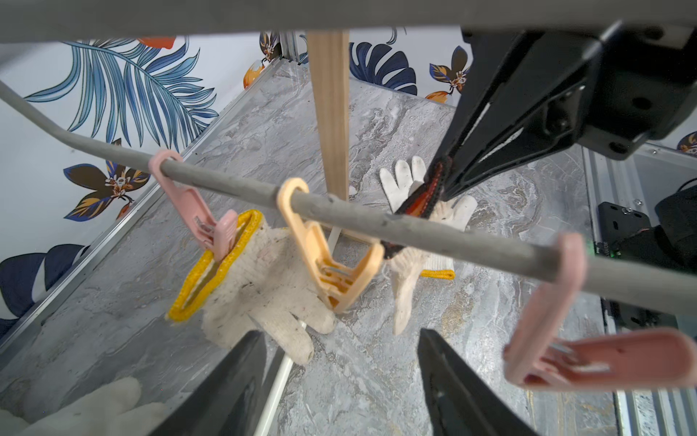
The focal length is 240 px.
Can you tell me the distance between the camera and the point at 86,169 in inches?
14.26

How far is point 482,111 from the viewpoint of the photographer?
0.137 m

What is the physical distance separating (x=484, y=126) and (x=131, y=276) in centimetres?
47.0

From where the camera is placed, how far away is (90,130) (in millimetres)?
352

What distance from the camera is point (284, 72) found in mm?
625

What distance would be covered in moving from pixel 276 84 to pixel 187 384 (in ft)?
1.869

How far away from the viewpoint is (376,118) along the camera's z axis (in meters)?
0.540

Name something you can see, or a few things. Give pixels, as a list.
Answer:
- grey hanger (376, 220)
- empty pink clip (624, 358)
- cream glove (264, 287)
- empty orange clip (331, 264)

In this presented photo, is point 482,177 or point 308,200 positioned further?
point 482,177

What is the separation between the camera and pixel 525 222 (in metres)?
0.414

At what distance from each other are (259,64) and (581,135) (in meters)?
0.680

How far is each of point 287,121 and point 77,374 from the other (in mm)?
479

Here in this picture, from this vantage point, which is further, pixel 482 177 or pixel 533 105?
pixel 482 177

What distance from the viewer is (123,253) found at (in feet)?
1.233

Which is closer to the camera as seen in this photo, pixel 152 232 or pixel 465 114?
pixel 465 114

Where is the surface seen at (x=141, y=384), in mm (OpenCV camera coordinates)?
(-244, 202, 294)

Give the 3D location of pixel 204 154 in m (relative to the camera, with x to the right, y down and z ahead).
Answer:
(-0.273, -0.095, 0.479)

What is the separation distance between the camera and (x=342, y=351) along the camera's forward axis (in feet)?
1.034
